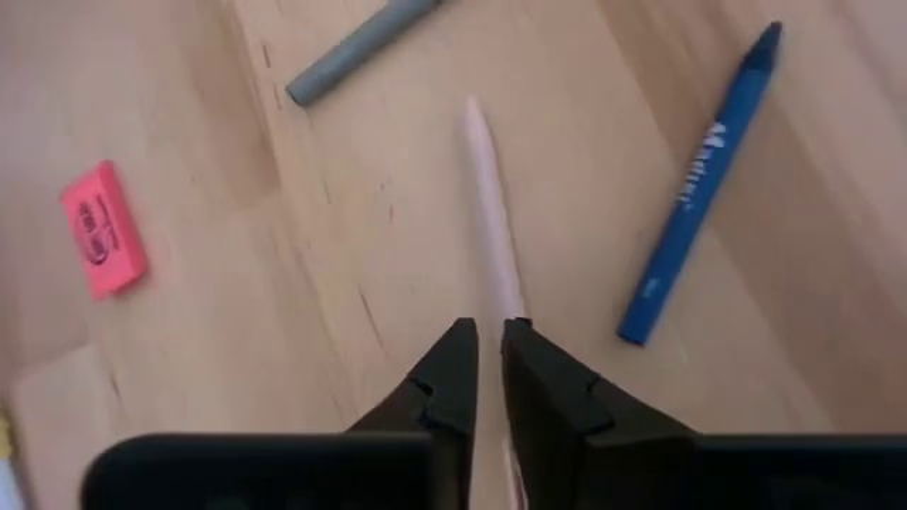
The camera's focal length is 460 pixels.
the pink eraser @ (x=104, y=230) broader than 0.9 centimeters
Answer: yes
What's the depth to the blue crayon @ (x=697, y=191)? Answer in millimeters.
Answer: The blue crayon @ (x=697, y=191) sits about 114 millimeters away.
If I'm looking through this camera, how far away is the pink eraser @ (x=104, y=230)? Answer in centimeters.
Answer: I'd say 16.3 centimeters.
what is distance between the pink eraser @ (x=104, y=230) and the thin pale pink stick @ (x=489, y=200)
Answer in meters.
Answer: 0.138 meters
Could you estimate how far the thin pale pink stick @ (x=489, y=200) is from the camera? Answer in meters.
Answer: 0.133 meters or so.
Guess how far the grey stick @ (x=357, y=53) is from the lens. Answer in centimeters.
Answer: About 14.5 centimeters from the camera.
